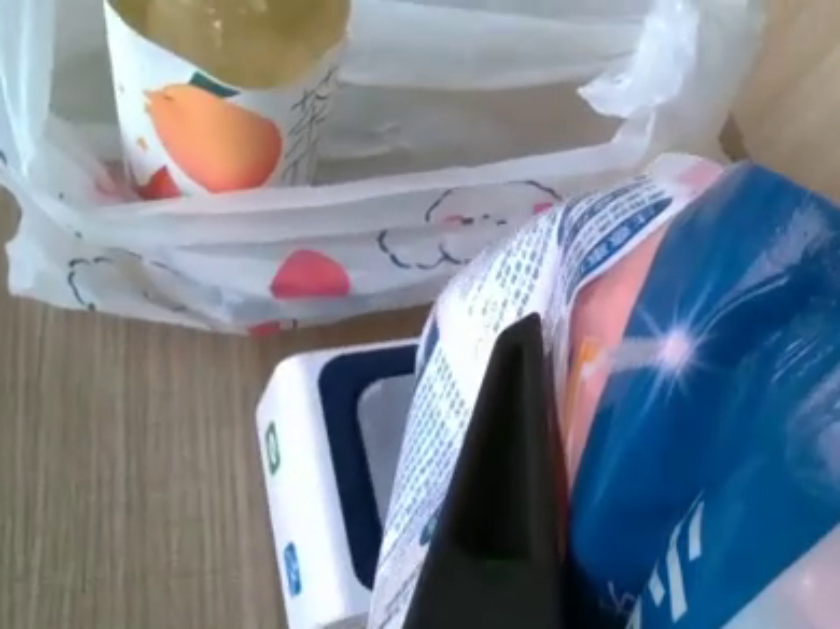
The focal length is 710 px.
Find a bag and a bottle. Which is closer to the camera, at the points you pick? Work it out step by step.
Bag: pixel (470, 136), depth ≈ 36.4 cm
Bottle: pixel (222, 63), depth ≈ 20.9 cm
Comparison: 20.9 < 36.4
Closer to the camera: bottle
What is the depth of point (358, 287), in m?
0.266
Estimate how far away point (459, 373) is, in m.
0.139
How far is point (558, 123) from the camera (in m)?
0.366
